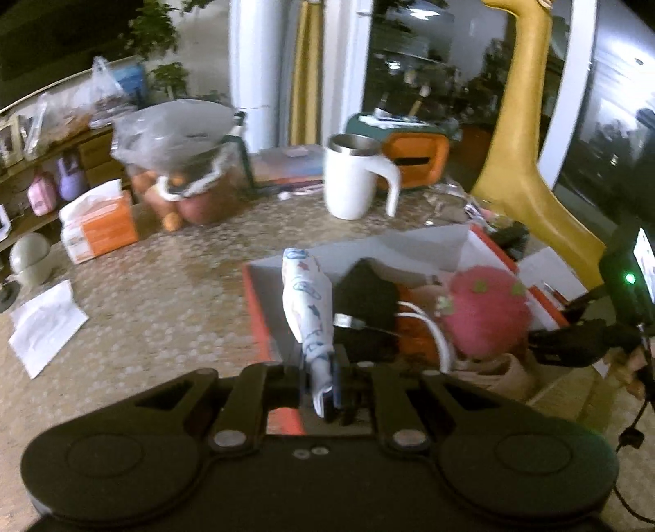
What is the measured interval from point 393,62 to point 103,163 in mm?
2445

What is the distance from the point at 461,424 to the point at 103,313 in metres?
0.437

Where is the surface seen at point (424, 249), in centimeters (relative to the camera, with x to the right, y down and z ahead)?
(12.1, -3.5, 34.3)

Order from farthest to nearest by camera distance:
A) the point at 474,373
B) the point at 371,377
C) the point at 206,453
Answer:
1. the point at 474,373
2. the point at 371,377
3. the point at 206,453

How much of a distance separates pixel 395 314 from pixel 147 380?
0.279m

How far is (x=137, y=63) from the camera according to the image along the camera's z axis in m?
1.141

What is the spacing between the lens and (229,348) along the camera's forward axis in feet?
1.071

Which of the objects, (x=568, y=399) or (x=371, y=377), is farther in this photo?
(x=568, y=399)

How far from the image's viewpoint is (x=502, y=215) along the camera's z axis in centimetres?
54.5

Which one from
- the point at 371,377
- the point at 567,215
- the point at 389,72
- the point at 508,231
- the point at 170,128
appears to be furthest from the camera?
the point at 389,72

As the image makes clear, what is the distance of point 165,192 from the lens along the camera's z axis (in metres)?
0.430

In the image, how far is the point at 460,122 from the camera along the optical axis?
2.403m

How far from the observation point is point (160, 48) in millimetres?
1086

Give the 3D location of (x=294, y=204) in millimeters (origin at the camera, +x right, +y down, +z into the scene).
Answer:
(-51, -141, 562)

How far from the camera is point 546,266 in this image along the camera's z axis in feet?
1.539

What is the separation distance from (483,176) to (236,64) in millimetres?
1418

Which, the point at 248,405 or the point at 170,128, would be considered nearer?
the point at 248,405

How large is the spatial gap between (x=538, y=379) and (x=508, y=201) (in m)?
0.811

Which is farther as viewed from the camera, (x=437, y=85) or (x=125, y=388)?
(x=437, y=85)

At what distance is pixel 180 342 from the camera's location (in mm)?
324

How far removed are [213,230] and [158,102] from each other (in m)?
1.512

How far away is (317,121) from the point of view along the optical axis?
1604 millimetres

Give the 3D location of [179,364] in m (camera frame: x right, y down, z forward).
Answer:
(-0.156, 0.094, 0.302)
